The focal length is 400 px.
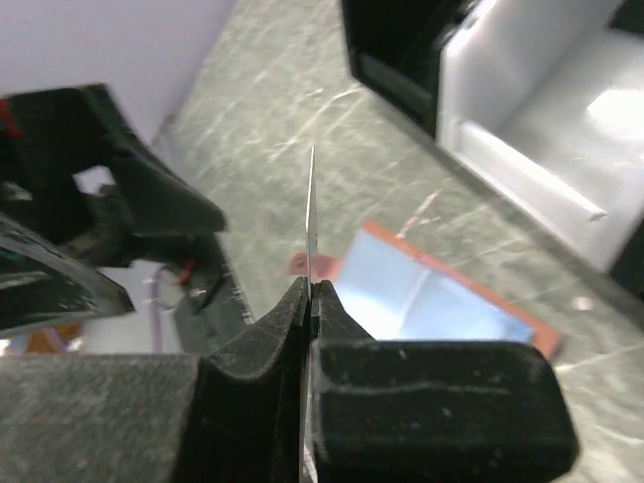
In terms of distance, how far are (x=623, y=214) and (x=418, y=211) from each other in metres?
0.143

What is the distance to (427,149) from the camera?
0.298m

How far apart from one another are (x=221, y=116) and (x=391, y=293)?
392 millimetres

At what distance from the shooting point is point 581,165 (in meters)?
0.219

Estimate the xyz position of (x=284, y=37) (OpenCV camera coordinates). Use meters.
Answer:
(-0.055, -0.244, 0.478)

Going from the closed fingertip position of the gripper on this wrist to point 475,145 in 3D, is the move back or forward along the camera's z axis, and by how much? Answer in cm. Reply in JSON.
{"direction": "forward", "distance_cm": 7.4}

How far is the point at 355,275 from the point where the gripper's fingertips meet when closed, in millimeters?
168

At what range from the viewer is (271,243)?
40.7cm

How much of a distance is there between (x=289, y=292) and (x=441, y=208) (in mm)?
181

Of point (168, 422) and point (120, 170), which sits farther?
point (120, 170)

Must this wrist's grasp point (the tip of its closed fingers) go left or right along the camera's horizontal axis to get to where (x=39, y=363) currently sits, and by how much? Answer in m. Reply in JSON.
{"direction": "left", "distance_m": 0.021}

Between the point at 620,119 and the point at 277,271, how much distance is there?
29.1 cm

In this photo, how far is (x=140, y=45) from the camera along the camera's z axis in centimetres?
59.6

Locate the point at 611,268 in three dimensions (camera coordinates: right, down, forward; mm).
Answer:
(125, 13, 174)

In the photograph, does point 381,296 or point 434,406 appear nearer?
point 434,406

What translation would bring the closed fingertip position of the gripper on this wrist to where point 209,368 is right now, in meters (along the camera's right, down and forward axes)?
(-0.008, -0.005, -0.113)

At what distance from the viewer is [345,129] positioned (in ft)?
1.200

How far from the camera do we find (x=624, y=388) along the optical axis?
0.616 ft

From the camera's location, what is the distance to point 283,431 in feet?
0.201

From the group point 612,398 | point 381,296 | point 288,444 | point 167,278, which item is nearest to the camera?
point 288,444

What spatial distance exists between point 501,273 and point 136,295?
54.9 cm

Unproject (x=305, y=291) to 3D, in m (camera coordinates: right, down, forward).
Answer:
(-0.008, 0.017, 0.129)

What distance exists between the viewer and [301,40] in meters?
0.450

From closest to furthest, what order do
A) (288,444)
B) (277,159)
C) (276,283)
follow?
(288,444)
(276,283)
(277,159)

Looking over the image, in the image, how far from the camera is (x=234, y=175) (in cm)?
48.9

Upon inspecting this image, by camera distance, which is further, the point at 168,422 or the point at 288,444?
the point at 288,444

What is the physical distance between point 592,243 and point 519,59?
11.4cm
